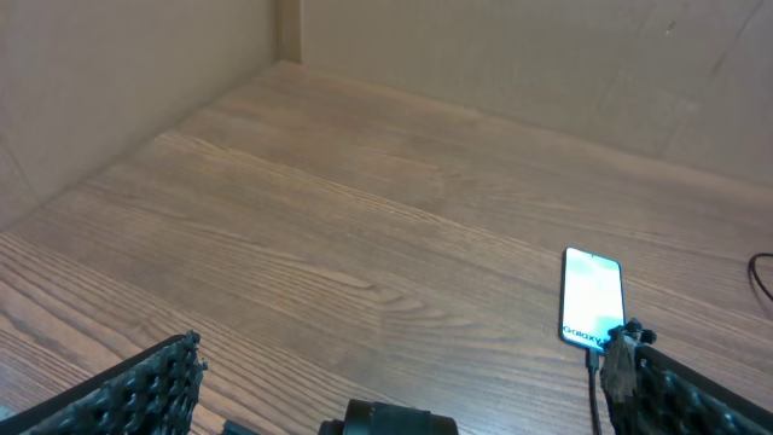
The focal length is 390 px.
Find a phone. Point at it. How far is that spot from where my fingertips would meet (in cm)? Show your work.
Where the fingertips would meet: at (383, 357), depth ≈ 9.5 cm
Phone: at (592, 288), depth ≈ 51.3 cm
Ahead = object depth - fingertip depth = 51.3 - 9.5 = 41.8 cm
Right of the fingertips ≈ 27.0 cm
Down from the fingertips ≈ 5.8 cm
Straight-line distance = sqrt(ahead^2 + right^2 + down^2) = sqrt(41.8^2 + 27.0^2 + 5.8^2) = 50.1 cm
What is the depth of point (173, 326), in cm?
42.5
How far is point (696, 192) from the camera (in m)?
0.712
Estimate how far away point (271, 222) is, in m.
0.551
